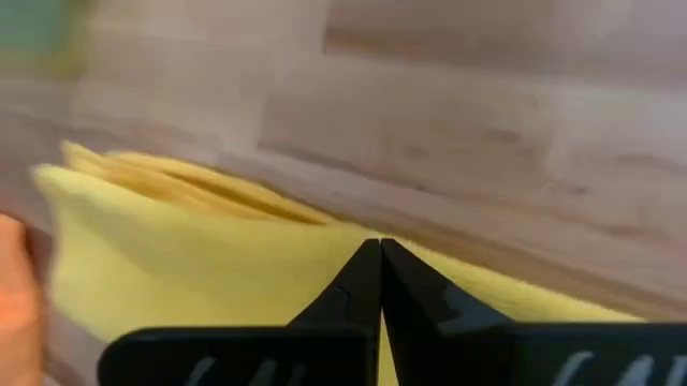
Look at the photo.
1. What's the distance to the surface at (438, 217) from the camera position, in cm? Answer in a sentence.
In this image, the depth of the surface at (438, 217) is roughly 13.0 cm.
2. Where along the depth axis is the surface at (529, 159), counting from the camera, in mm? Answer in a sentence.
The depth of the surface at (529, 159) is 118 mm.
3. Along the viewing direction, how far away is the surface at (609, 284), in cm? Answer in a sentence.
The surface at (609, 284) appears at a camera distance of 10.9 cm.
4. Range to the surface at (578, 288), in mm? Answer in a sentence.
The depth of the surface at (578, 288) is 112 mm.
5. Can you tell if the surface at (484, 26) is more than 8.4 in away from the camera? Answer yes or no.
no
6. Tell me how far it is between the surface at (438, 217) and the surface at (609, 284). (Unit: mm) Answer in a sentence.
A string stretched from the surface at (438, 217) to the surface at (609, 284) would measure 57 mm.
